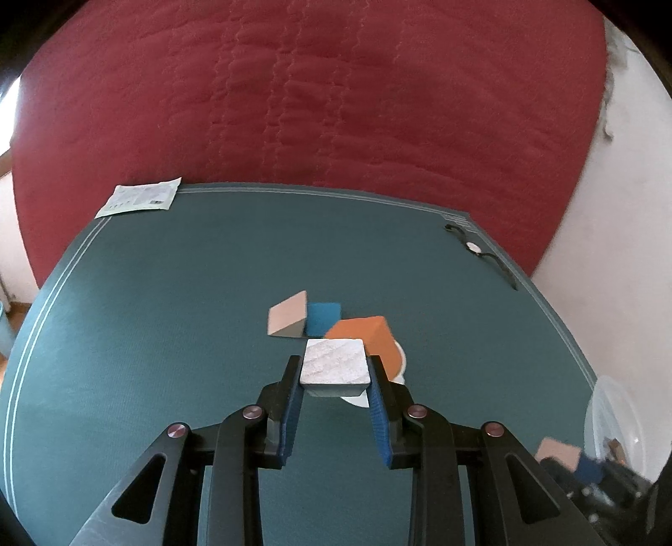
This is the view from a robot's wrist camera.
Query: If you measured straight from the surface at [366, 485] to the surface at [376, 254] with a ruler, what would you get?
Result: 263 mm
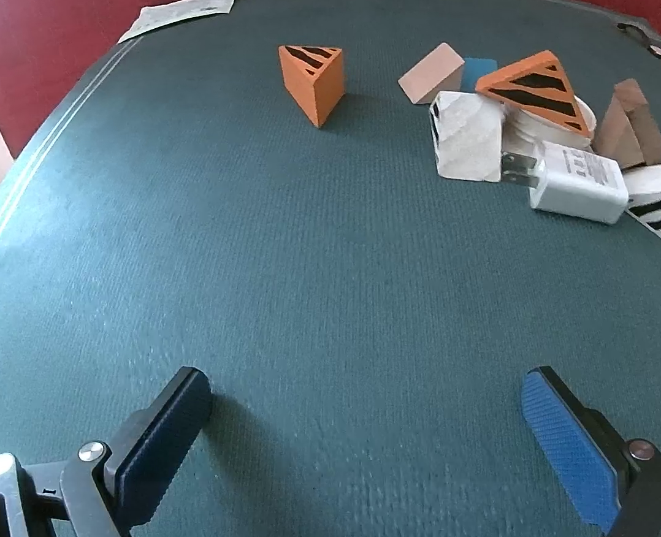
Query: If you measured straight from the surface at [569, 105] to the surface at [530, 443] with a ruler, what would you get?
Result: 140 mm
